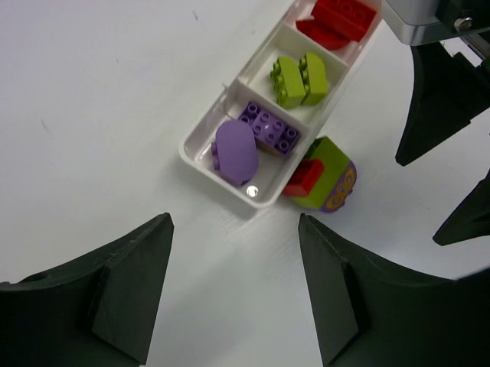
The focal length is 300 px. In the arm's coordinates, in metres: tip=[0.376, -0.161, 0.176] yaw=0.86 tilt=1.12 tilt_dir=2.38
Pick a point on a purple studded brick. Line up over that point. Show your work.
Purple studded brick: pixel (233, 149)
Where the gripper would land: (224, 241)
Gap right in the picture ≈ 0.008 m
Gap up in the picture ≈ 0.086 m
Picture right, in the arm's axes = (cos(yaw), sin(yaw)) = (cos(0.86), sin(0.86)) = (0.652, 0.758)
Picture up, in the arm's axes = (-sin(yaw), cos(yaw)) = (-0.758, 0.652)
Move = gap right × picture right + gap up × picture up = 0.008 × (0.652, 0.758) + 0.086 × (-0.758, 0.652) = (-0.060, 0.062) m
Goal = tip + move = (0.376, -0.161) + (-0.060, 0.062) = (0.316, -0.099) m
Length of the move = √((-0.060)² + 0.062²) = 0.086 m
Lined up before moving (within 0.02 m)? 0.086 ≥ 0.02, so no
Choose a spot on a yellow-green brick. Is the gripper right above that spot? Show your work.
Yellow-green brick: pixel (285, 74)
Where the gripper would land: (224, 241)
Gap right in the picture ≈ 0.060 m
Gap up in the picture ≈ 0.168 m
Picture right, in the arm's axes = (cos(yaw), sin(yaw)) = (cos(0.86), sin(0.86)) = (0.652, 0.758)
Picture up, in the arm's axes = (-sin(yaw), cos(yaw)) = (-0.758, 0.652)
Move = gap right × picture right + gap up × picture up = 0.060 × (0.652, 0.758) + 0.168 × (-0.758, 0.652) = (-0.088, 0.155) m
Goal = tip + move = (0.376, -0.161) + (-0.088, 0.155) = (0.288, -0.006) m
Length of the move = √((-0.088)² + 0.155²) = 0.178 m
Lined up (within 0.02 m)? 0.178 ≥ 0.02, so no
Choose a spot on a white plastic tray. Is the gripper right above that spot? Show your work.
White plastic tray: pixel (296, 43)
Where the gripper would land: (224, 241)
Gap right in the picture ≈ 0.076 m
Gap up in the picture ≈ 0.212 m
Picture right, in the arm's axes = (cos(yaw), sin(yaw)) = (cos(0.86), sin(0.86)) = (0.652, 0.758)
Picture up, in the arm's axes = (-sin(yaw), cos(yaw)) = (-0.758, 0.652)
Move = gap right × picture right + gap up × picture up = 0.076 × (0.652, 0.758) + 0.212 × (-0.758, 0.652) = (-0.111, 0.196) m
Goal = tip + move = (0.376, -0.161) + (-0.111, 0.196) = (0.265, 0.035) m
Length of the move = √((-0.111)² + 0.196²) = 0.225 m
Lined up (within 0.02 m)? 0.225 ≥ 0.02, so no
